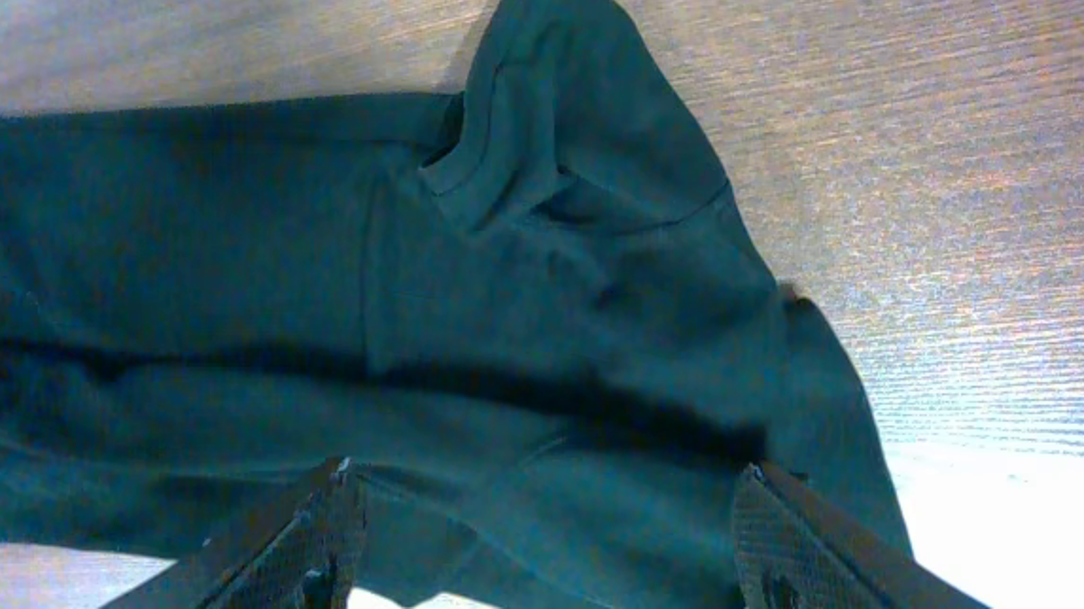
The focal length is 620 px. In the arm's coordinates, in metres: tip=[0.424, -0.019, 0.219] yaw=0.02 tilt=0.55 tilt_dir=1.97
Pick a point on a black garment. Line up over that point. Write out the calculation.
Black garment: at (428, 284)
Spot straight below the gripper: (644, 368)
Error right in the picture ~ -0.120 m
Error up in the picture ~ 0.042 m
Picture right, in the arm's axes = (cos(yaw), sin(yaw)) = (cos(0.02), sin(0.02)) = (1.000, 0.020)
Picture up, in the arm's axes = (-sin(yaw), cos(yaw)) = (-0.020, 1.000)
Move = error right * picture right + error up * picture up = -0.120 * (1.000, 0.020) + 0.042 * (-0.020, 1.000) = (-0.121, 0.040) m
New position = tip + move = (0.424, -0.019) + (-0.121, 0.040) = (0.303, 0.021) m
Distance to move = sqrt((-0.121)**2 + 0.040**2) = 0.127 m
Lined up already (within 0.02 m)? 0.127 >= 0.02, so no
